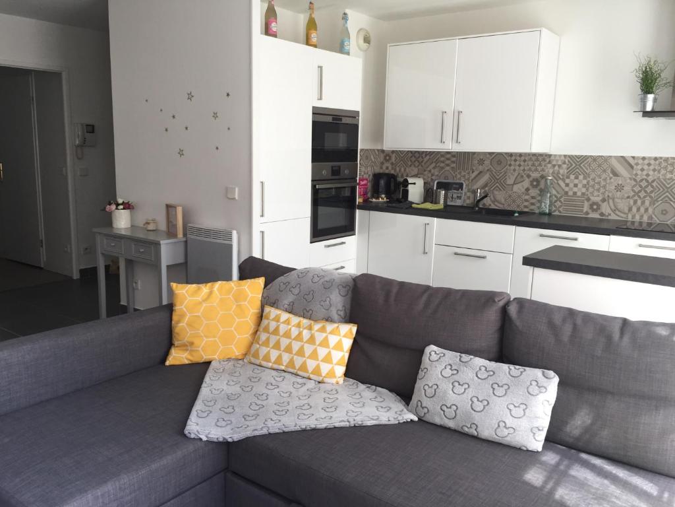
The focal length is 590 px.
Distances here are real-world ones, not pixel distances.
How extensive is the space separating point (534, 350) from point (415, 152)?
336cm

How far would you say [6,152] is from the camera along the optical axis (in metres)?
6.57

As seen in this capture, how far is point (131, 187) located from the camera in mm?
4590

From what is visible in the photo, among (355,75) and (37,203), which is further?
(37,203)

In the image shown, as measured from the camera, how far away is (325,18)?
4734 millimetres

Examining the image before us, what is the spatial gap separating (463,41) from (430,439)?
326 cm

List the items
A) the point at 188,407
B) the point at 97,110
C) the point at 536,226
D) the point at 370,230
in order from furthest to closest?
the point at 97,110 > the point at 370,230 > the point at 536,226 > the point at 188,407

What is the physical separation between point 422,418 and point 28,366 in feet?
4.83

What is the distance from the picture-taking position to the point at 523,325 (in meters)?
2.10

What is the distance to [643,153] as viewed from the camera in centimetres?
411

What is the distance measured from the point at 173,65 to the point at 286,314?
7.74ft

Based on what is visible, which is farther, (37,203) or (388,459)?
(37,203)

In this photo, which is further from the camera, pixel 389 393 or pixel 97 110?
pixel 97 110

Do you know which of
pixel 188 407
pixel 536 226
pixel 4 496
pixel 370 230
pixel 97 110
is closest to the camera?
pixel 4 496

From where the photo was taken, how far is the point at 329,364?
2400 mm

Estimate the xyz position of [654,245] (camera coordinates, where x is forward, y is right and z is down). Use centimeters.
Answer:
(362, 193, -5)

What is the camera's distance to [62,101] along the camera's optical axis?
5762mm

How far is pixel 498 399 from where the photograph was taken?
1978 mm

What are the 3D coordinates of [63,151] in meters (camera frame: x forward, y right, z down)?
(5.88, -2.71, -1.01)

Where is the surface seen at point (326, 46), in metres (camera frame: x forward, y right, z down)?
(4.77, -0.09, -1.66)

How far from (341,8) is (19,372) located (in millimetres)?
3612

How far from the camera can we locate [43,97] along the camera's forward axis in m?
5.97

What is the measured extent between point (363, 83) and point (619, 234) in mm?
2440
